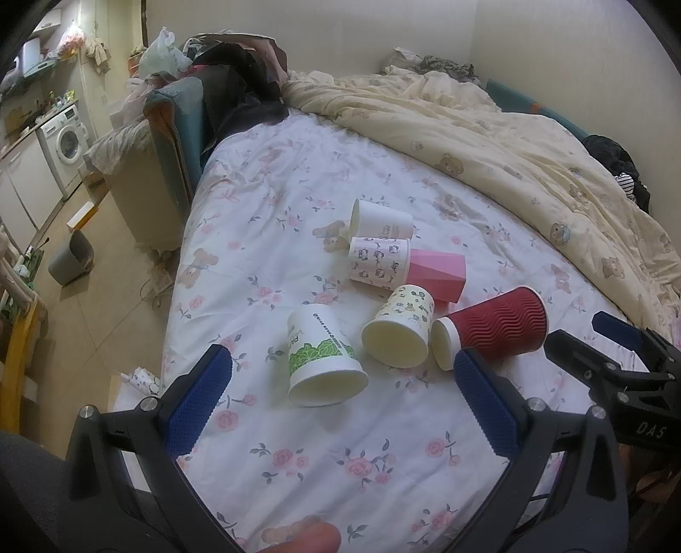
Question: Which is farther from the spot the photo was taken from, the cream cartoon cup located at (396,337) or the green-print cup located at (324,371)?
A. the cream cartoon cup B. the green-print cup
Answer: A

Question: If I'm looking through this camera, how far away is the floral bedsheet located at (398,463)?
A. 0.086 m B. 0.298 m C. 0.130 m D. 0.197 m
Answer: D

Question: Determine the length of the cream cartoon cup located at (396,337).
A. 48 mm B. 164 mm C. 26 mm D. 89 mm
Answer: D

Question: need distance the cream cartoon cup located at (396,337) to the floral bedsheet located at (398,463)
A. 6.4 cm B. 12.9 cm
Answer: B

